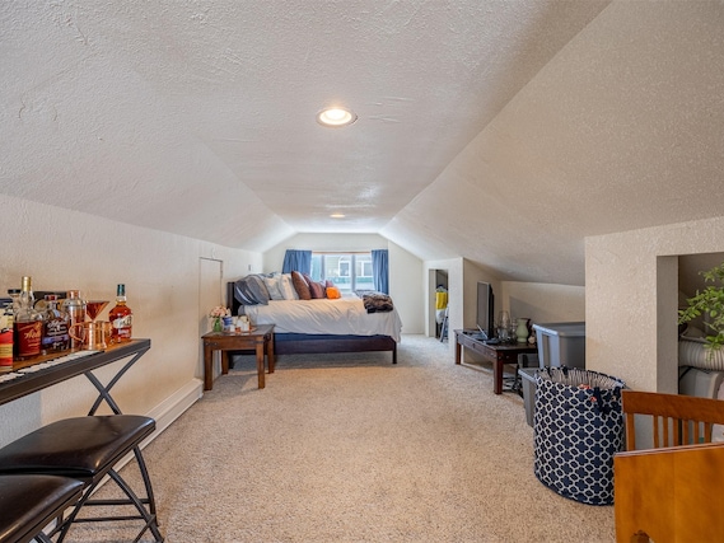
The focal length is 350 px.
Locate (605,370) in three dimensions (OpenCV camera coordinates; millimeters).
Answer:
(1605, 654, 2272)

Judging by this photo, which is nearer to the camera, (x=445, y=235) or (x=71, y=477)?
(x=71, y=477)

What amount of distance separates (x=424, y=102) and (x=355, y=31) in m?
0.57

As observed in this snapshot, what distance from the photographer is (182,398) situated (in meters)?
3.08

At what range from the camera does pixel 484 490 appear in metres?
1.95

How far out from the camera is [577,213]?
7.05ft

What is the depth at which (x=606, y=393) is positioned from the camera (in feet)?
6.09

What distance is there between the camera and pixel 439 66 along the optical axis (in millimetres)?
1303

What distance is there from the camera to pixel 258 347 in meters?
3.76

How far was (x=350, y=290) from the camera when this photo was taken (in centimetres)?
743

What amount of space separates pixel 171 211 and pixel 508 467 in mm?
2901

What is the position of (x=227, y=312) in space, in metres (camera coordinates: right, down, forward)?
(-1.56, 0.47, 4.02)

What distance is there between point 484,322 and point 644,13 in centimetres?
331

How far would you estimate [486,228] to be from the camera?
3250 mm

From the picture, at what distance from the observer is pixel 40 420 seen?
1669mm

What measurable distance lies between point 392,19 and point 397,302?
628cm

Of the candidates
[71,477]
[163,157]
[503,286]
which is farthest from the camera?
[503,286]

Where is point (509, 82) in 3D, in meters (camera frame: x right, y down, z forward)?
(0.61, -0.78, 1.42)

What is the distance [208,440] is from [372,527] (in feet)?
4.87

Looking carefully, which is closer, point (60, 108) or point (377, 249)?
point (60, 108)

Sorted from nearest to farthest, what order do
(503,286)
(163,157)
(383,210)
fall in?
(163,157), (383,210), (503,286)

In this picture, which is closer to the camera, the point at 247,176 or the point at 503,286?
the point at 247,176

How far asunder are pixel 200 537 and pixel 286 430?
113 cm
